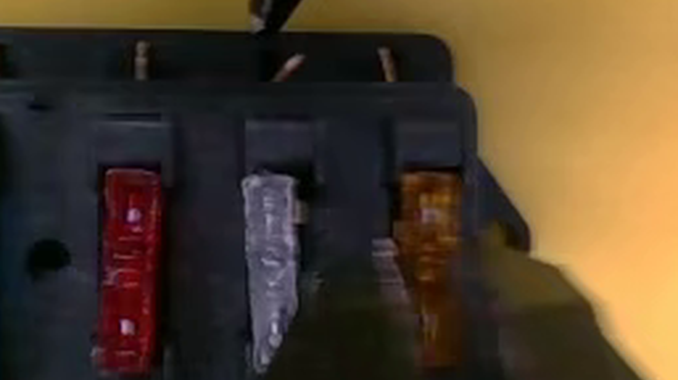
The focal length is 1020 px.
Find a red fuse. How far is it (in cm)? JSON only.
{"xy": [133, 201], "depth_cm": 10.8}
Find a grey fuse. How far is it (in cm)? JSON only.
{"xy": [267, 193], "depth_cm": 11.0}
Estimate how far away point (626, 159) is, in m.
0.132
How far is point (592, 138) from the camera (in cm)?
13.1
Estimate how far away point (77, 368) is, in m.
0.113
